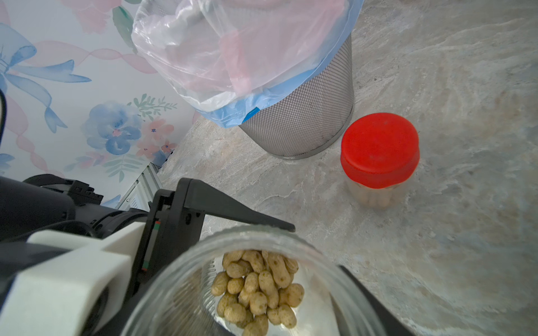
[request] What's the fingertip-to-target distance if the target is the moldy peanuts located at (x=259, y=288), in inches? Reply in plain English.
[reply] Measured from the fingertips, the moldy peanuts located at (x=259, y=288) is 0.2 in away.
